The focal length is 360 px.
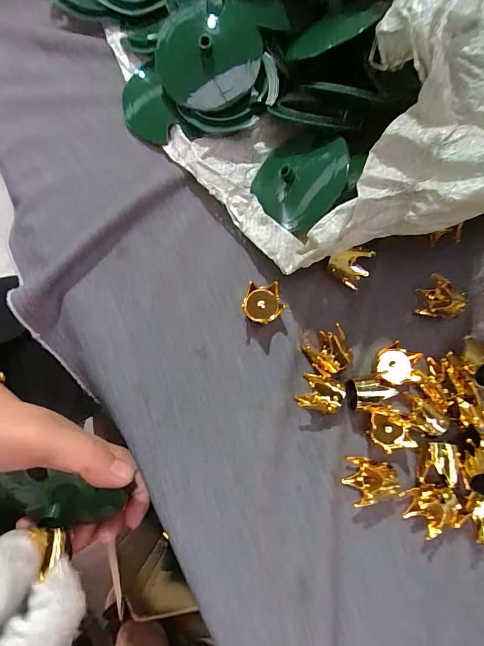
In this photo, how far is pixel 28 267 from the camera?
0.267m

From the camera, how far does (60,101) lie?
293mm

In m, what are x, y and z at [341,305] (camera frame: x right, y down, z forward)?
(0.073, -0.013, 0.267)

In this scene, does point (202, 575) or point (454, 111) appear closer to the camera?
point (454, 111)

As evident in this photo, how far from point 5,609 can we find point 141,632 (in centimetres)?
39.7

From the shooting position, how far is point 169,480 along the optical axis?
23.5cm

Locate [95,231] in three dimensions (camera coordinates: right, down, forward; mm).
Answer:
(-105, -66, 261)

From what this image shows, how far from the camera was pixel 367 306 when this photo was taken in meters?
0.267

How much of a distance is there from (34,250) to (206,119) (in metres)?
0.159

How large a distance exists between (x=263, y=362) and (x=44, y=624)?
0.182m

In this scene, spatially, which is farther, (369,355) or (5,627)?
(369,355)

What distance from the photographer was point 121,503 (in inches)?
9.74

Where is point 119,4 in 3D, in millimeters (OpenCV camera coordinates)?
(-100, -259, 295)

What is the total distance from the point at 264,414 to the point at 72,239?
0.601 ft

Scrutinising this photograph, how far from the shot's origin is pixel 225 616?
218mm

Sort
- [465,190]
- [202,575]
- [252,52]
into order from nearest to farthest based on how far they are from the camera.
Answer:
[465,190] → [202,575] → [252,52]

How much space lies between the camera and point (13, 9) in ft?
0.996

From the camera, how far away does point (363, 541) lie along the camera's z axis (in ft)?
0.760

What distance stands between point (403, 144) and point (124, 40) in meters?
0.252

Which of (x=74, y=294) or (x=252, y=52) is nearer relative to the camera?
(x=74, y=294)

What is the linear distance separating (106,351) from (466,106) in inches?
10.03

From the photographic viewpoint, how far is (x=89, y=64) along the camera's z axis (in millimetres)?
298

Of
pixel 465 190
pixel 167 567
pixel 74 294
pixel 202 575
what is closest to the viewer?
pixel 465 190
